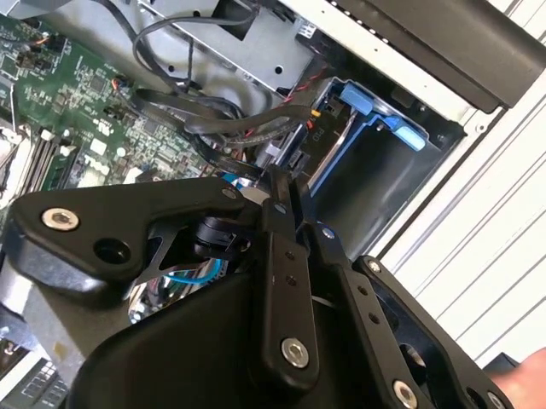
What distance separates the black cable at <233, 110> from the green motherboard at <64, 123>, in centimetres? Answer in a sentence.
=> The real-world distance between the black cable at <233, 110> and the green motherboard at <64, 123> is approximately 16.5 cm.
